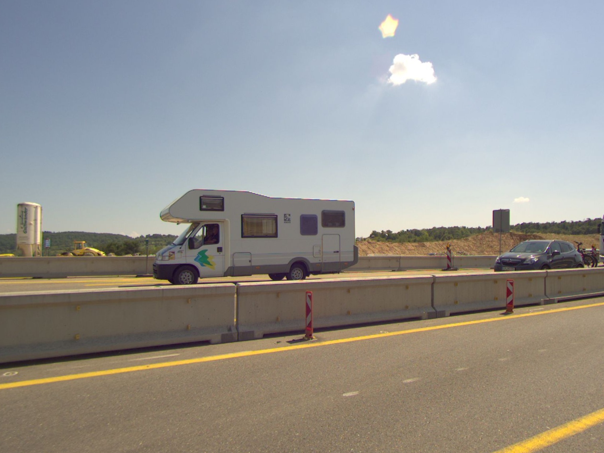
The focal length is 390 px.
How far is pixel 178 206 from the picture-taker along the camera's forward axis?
13.6 metres

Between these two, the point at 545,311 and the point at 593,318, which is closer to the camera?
the point at 593,318

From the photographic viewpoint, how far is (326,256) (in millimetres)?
13766

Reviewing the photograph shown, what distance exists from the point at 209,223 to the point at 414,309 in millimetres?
7869

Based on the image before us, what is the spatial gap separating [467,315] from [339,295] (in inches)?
109

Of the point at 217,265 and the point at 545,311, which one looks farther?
the point at 217,265

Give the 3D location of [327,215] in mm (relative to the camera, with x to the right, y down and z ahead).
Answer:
(901, -370, 13795)

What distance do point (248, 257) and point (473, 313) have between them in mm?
7047

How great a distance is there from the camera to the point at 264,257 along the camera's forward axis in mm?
12711

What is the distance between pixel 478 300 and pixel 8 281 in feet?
46.1

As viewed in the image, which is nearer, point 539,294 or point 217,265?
point 539,294

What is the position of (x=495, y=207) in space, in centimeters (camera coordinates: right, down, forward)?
(1391, -130, 2794)

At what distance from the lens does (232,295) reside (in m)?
5.77

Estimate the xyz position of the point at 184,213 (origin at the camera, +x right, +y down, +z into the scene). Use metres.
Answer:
(-3.66, -0.40, 12.23)

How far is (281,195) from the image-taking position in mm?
13078

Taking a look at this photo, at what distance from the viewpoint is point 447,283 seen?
7.97 meters

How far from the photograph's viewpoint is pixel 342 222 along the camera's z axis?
1416 centimetres

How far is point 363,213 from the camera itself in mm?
14515

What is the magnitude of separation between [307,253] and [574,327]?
8233 millimetres

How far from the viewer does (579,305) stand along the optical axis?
8889 millimetres

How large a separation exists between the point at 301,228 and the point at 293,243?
1.92ft

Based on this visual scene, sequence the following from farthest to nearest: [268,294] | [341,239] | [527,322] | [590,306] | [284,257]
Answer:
[341,239] > [284,257] > [590,306] > [527,322] > [268,294]

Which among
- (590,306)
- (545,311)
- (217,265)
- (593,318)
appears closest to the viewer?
(593,318)
